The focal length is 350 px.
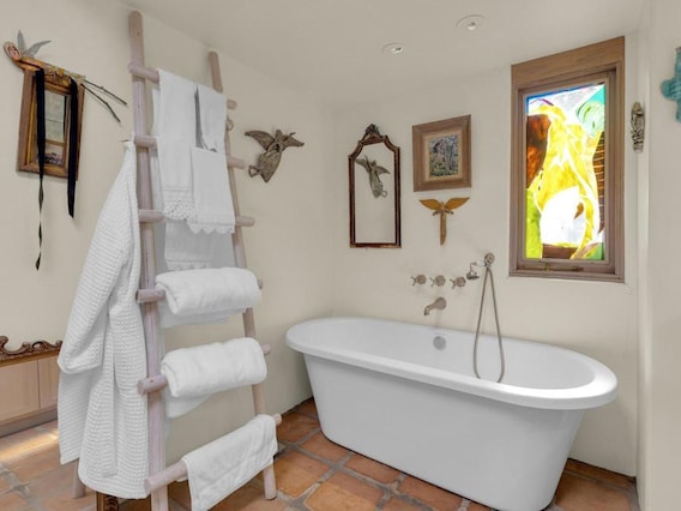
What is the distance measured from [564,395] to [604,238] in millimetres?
1063

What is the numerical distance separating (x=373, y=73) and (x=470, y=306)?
164 cm

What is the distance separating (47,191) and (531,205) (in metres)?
2.46

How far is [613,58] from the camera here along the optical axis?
5.92ft

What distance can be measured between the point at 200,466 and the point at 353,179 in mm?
2091

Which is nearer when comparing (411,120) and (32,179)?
(32,179)

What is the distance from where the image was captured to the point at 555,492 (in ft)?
5.56

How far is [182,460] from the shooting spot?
144 centimetres

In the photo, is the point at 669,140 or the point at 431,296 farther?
the point at 431,296

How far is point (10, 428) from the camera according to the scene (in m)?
1.43

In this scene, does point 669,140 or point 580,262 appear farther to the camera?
point 580,262

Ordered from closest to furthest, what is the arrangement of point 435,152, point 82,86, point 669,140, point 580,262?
1. point 669,140
2. point 82,86
3. point 580,262
4. point 435,152

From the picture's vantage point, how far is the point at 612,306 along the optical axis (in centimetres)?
183

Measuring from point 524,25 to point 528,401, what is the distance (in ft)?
5.79

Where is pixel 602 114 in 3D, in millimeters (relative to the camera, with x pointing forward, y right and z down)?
(1912, 1486, -798)

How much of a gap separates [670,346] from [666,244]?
0.37m

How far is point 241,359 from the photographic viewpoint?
1.57 m

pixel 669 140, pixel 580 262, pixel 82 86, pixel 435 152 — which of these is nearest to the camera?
pixel 669 140

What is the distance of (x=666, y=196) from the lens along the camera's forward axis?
1219 millimetres

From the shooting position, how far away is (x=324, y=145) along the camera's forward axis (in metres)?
2.81

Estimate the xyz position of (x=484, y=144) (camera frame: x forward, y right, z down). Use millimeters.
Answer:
(2213, 935, -715)

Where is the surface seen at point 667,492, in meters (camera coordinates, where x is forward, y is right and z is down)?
(1.22, 1.19, 0.86)

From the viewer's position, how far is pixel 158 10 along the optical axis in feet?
5.50
